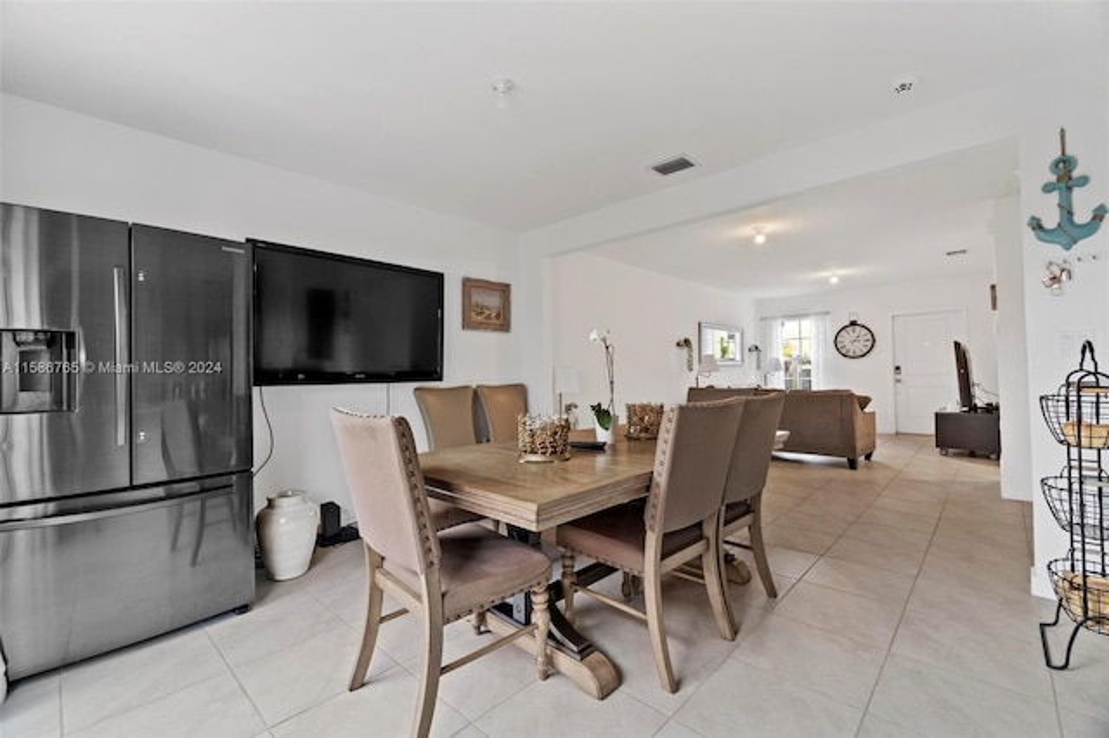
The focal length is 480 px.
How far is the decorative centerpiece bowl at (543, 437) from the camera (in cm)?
197.4
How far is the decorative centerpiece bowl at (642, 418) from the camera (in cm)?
255.5
